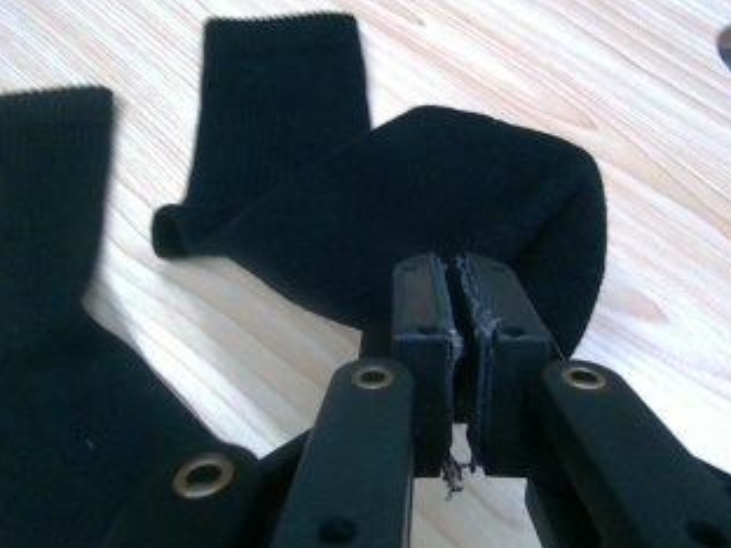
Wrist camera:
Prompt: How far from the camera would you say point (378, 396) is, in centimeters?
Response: I'd say 6.9 centimeters.

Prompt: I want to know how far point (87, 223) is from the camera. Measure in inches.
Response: That's 7.9 inches.

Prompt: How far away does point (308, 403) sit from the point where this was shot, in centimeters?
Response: Depth: 17.4 centimeters.

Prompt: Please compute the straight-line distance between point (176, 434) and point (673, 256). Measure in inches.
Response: Approximately 7.7 inches.

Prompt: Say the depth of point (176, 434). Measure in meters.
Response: Depth: 0.167 meters.

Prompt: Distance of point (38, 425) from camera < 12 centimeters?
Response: nope

